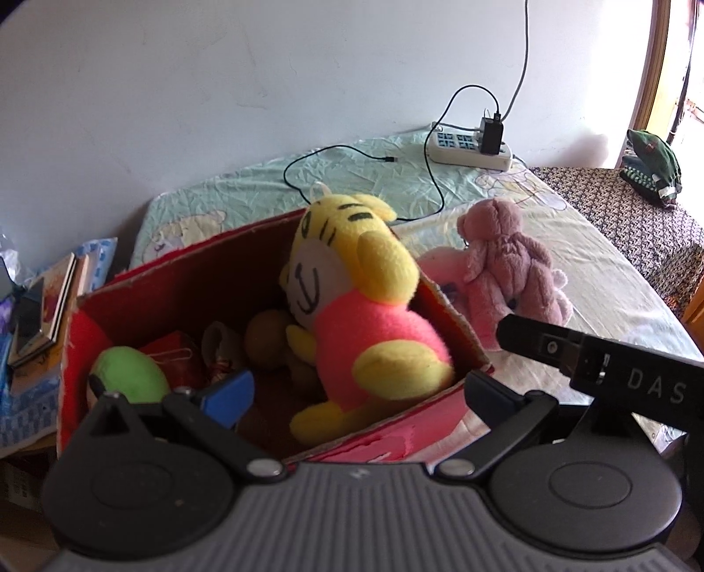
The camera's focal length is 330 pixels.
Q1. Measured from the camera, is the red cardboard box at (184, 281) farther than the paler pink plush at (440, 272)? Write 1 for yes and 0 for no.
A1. 0

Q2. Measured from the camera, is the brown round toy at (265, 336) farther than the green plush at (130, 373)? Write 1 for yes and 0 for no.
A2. 1

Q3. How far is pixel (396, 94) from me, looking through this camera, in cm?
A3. 60.9cm

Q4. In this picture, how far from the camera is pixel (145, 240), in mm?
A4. 470mm

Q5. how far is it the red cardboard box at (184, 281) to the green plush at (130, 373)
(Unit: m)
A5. 0.100m

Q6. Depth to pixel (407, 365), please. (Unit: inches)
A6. 6.1in

